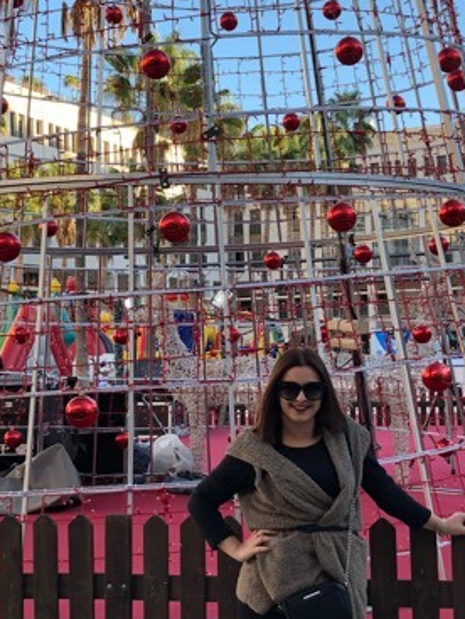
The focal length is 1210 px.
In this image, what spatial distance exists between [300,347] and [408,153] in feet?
11.5

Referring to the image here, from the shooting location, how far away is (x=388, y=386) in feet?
43.9

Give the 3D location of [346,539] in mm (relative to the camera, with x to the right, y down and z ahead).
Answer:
(385, 778, 4097)

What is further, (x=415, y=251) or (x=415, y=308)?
(x=415, y=308)

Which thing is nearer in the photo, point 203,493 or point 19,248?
point 203,493

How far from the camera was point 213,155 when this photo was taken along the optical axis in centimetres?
796

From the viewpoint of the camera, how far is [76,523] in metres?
4.74

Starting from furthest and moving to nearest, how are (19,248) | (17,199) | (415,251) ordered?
(415,251) → (17,199) → (19,248)

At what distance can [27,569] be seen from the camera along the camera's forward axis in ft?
26.4

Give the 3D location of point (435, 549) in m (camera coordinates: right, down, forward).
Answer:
(0.76, 0.90, 4.51)

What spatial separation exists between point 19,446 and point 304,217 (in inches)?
200

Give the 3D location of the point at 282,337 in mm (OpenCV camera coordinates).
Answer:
(611, 339, 14819)

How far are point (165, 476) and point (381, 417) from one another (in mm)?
6575

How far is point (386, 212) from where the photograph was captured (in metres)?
9.52

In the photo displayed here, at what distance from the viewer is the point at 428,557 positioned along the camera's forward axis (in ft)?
14.8

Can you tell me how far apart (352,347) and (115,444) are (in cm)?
344

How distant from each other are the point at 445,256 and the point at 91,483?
4123mm

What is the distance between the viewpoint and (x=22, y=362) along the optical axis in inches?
475

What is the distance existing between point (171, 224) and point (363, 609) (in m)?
2.92

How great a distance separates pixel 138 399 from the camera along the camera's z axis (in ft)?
47.8

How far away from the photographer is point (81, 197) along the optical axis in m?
10.5

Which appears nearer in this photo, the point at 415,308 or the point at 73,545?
the point at 73,545

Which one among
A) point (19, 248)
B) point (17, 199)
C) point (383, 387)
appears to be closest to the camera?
point (19, 248)
